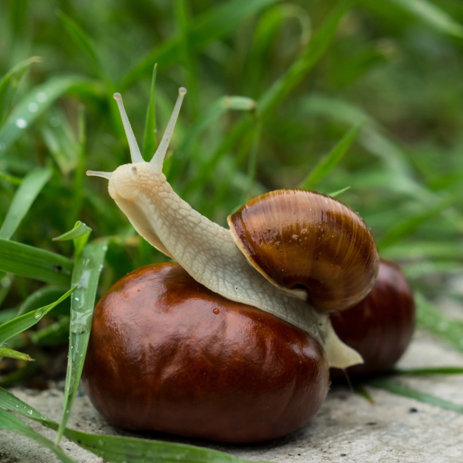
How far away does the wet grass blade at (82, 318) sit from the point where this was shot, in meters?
0.108 meters.

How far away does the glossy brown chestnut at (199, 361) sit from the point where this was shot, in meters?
0.104 meters.

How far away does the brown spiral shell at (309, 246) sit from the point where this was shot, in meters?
0.107 meters.

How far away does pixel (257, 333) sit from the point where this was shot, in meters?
0.106 meters.

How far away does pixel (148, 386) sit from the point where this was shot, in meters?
0.104 meters.

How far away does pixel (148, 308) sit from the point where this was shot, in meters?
0.107 meters.

